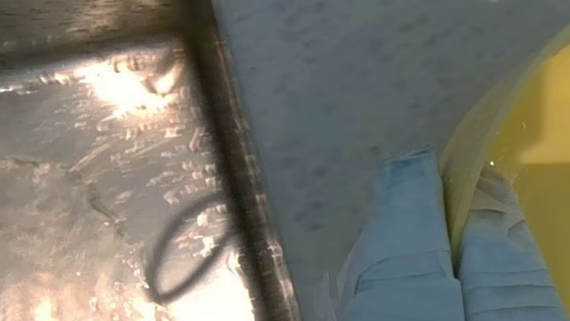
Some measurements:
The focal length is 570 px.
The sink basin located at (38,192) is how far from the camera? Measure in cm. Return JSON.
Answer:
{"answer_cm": 38.1}
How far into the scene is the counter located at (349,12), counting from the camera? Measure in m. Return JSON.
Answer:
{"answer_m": 0.162}
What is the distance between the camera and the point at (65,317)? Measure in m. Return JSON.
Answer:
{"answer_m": 0.379}
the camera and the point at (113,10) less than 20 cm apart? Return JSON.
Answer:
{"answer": false}
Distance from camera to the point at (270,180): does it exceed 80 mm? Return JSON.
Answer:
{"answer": true}
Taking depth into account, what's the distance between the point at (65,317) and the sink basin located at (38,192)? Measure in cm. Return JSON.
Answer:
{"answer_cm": 7.9}
